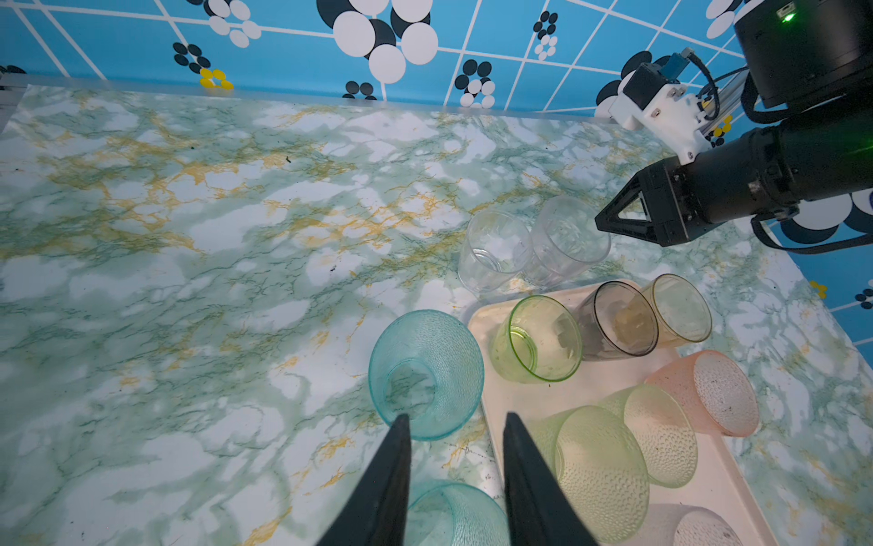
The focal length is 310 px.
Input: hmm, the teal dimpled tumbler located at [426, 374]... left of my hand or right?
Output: left
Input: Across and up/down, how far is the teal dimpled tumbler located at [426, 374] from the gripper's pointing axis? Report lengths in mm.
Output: left 27; down 157
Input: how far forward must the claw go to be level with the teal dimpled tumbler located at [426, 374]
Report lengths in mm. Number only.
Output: 168
